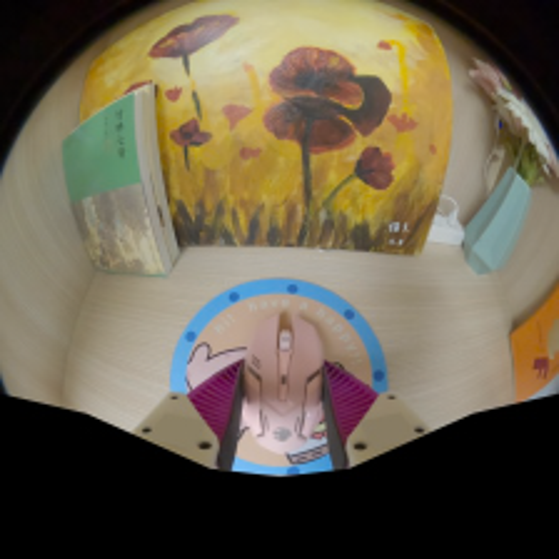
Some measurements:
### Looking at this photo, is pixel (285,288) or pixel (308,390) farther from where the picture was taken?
Pixel (285,288), I'd say.

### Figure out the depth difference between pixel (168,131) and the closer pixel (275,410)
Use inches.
1.5 in behind.

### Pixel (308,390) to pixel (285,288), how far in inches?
Looks like 4.9 in.

